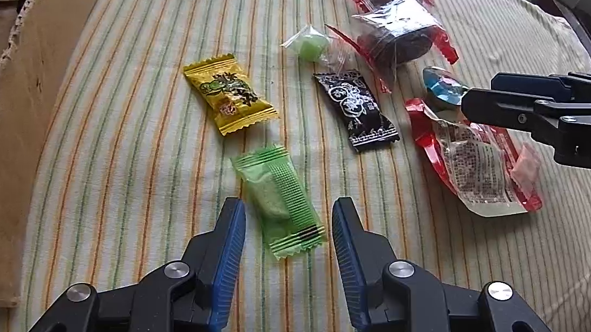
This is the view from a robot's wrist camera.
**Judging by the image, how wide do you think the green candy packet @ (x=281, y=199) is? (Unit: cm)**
2.2 cm

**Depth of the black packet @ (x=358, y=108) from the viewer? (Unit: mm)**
164 mm

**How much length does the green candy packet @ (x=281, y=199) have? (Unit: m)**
0.047 m

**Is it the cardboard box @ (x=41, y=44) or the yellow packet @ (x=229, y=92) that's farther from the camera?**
the yellow packet

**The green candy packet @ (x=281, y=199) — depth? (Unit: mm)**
131 mm

